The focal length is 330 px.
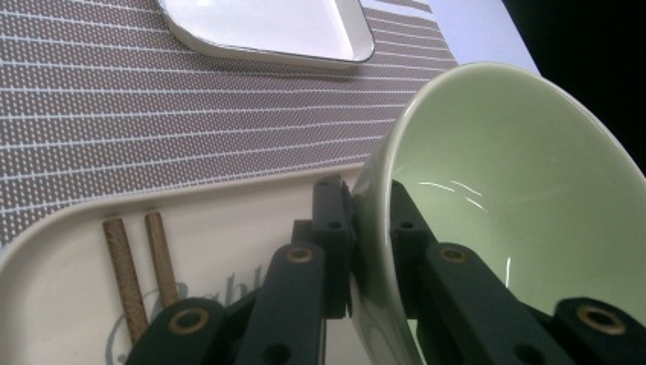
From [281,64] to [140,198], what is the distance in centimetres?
12.7

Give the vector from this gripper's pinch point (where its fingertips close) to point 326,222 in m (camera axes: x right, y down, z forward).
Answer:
(-0.009, 0.002, -0.034)

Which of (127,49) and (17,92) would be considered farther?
(127,49)

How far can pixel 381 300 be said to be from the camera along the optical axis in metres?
0.072

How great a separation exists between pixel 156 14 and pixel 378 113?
15.7cm

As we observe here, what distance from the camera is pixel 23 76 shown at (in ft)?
0.452

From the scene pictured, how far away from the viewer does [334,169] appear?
0.638 feet

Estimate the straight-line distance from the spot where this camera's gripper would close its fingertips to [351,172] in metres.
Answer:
0.091

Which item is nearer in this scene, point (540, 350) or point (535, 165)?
point (540, 350)

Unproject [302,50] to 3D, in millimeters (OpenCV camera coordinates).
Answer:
(-15, -92, 231)

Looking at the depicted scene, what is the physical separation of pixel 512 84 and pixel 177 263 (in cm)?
14.6

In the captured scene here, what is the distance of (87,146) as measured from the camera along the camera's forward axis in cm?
14.1

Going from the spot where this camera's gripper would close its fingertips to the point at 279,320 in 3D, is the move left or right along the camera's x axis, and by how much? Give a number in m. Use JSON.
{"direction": "left", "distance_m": 0.017}

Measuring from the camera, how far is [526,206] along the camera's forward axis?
0.449 ft

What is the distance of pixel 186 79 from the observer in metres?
0.177

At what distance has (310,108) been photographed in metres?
0.216

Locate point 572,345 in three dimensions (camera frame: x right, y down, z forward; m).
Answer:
(0.040, 0.026, 0.053)

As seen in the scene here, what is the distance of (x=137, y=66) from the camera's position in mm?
165

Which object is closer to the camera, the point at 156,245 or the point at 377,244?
the point at 377,244

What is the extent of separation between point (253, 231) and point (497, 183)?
0.114 metres

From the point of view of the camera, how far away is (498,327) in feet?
0.164

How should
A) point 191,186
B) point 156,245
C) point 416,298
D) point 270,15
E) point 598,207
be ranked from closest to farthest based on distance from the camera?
1. point 416,298
2. point 598,207
3. point 156,245
4. point 191,186
5. point 270,15

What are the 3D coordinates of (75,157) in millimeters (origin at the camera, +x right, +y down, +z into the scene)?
(-104, -11, 137)

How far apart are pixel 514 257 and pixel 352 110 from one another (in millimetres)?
141

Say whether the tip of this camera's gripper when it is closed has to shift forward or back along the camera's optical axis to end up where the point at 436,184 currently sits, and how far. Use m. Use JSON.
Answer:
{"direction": "forward", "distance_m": 0.047}

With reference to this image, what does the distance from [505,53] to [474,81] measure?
396 millimetres

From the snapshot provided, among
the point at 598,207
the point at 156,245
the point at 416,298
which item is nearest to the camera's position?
the point at 416,298
